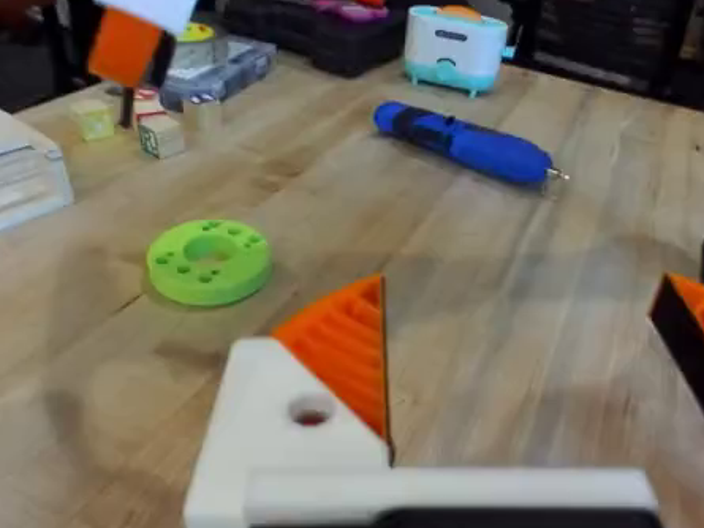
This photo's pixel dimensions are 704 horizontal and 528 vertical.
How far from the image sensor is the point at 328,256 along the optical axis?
474mm

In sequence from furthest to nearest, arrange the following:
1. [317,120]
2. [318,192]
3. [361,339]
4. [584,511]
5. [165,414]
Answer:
[317,120]
[318,192]
[165,414]
[361,339]
[584,511]

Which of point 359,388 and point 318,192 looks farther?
point 318,192

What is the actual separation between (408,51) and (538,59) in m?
1.215

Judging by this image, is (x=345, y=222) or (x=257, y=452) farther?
(x=345, y=222)

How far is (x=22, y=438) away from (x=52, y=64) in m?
2.626

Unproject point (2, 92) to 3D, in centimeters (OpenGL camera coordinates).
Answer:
(-148.6, 73.2, -256.4)

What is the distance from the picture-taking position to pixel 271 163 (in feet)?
1.945

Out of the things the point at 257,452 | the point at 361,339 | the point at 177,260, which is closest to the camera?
the point at 257,452

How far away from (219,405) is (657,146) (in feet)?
2.385

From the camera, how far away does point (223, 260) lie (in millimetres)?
456

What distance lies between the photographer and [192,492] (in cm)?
11.6

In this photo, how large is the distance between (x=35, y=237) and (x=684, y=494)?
1.593ft

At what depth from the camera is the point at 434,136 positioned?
2.009 feet

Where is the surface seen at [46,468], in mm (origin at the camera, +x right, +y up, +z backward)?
(-158, -107, -309)

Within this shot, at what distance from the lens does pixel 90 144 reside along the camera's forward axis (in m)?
0.595

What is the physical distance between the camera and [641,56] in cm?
165.1

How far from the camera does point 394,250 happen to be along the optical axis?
487 mm

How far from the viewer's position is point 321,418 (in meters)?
0.137

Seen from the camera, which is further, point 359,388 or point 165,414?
point 165,414

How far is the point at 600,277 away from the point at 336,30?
0.495 m

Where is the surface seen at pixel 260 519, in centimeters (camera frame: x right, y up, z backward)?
(-1.7, -4.7, -10.7)

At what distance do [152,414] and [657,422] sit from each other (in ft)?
1.020
